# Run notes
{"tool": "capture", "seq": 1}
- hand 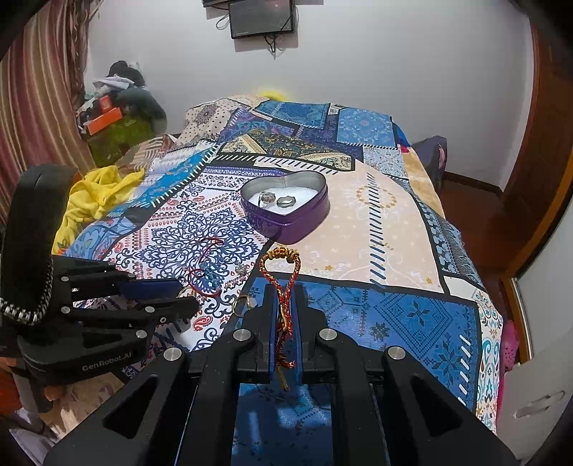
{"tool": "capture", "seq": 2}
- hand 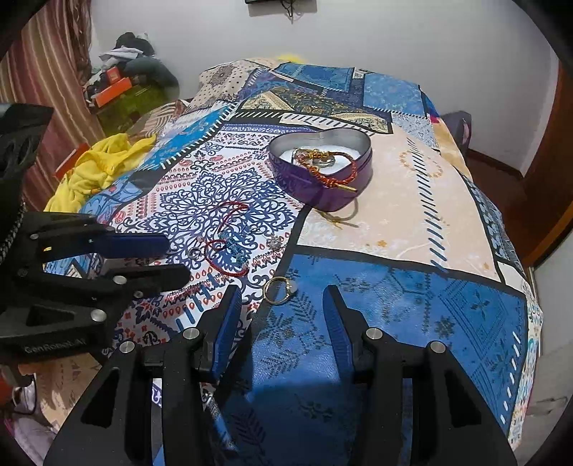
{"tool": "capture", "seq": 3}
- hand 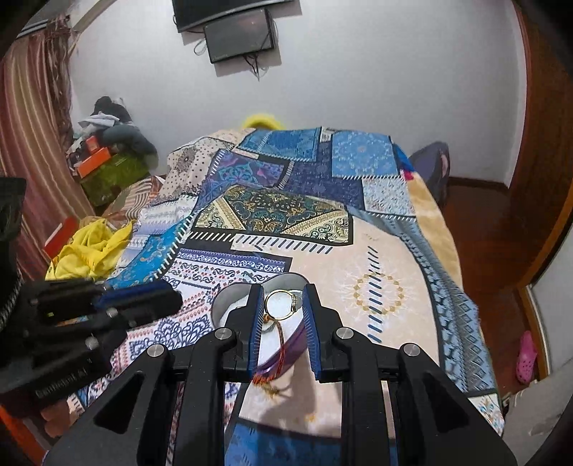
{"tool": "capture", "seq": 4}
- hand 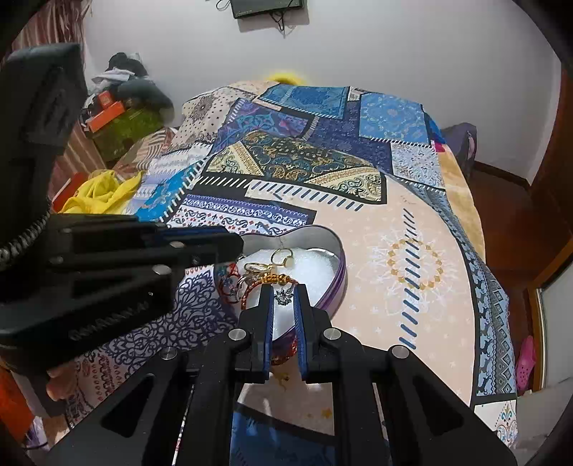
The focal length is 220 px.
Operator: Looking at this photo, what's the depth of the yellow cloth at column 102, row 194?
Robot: Depth: 0.52m.
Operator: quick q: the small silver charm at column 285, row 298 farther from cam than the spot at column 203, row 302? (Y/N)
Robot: N.
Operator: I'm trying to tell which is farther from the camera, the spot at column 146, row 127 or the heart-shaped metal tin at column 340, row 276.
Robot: It's the spot at column 146, row 127.
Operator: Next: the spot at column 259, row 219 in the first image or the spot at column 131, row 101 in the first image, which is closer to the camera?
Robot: The spot at column 259, row 219 in the first image sits closer.
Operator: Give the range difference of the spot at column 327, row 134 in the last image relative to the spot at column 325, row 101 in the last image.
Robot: My estimate is -0.09m.
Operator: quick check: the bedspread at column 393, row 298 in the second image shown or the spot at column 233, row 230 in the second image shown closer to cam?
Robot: The bedspread at column 393, row 298 in the second image shown is in front.
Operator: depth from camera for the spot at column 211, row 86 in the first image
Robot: Around 1.26m.
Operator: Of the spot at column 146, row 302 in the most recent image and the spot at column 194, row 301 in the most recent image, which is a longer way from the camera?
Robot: The spot at column 194, row 301 in the most recent image, by depth.
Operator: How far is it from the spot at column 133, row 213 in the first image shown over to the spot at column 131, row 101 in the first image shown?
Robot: Straight line: 1.58m.
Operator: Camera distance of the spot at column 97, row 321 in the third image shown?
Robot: It's about 0.08m away.
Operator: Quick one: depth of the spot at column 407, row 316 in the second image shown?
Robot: About 0.10m from the camera.
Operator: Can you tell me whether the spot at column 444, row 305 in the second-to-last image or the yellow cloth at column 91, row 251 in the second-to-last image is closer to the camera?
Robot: The spot at column 444, row 305 in the second-to-last image is the nearer one.
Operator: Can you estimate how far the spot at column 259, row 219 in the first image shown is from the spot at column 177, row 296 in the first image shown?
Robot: ~0.11m
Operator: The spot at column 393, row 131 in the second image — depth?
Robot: It's roughly 0.26m from the lens.
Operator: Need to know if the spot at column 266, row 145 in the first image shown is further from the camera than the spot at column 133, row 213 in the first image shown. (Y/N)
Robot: Y.
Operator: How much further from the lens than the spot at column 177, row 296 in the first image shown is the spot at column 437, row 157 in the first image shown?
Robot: 0.86m.
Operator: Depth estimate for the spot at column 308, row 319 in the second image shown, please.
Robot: I'd say 0.12m.
